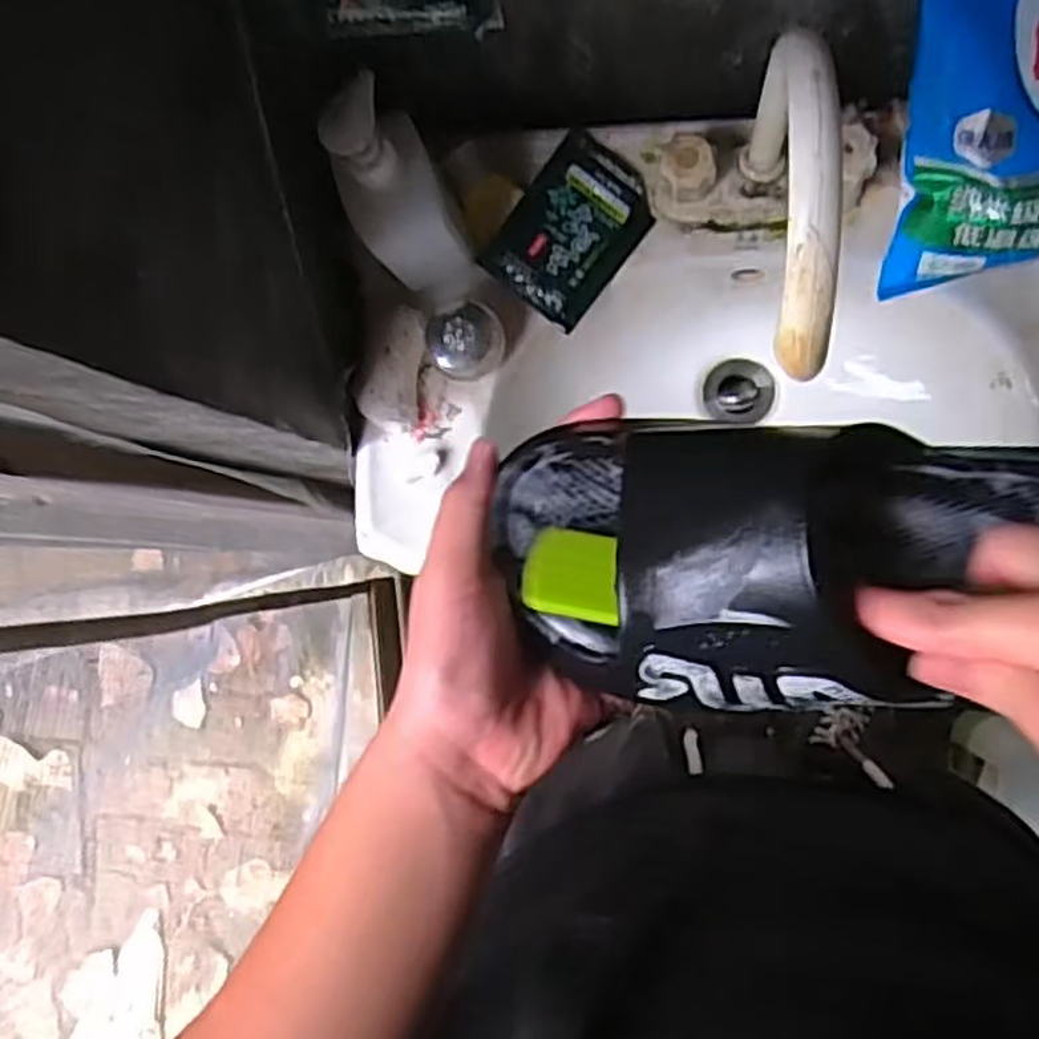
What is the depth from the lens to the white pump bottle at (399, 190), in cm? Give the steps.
Edge pixels: (340, 89), (452, 306)
Physical size parallel to the image plane ≈ 16.1 cm
Size in pixels = √((452 − 340)² + (306 − 89)²) = 244 px
Focal length ≈ 900 px
Depth = focal length × physical size ÷ size in pixels = 900 × 16.1 ÷ 244 = 59.4 cm
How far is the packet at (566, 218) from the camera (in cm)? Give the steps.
Edge pixels: (626, 159), (521, 301)
Physical size parallel to the image plane ≈ 13.1 cm
Size in pixels = √((626 − 521)² + (301 − 159)²) = 177 px
Depth = focal length × physical size ÷ size in pixels = 900 × 13.1 ÷ 177 = 66.6 cm
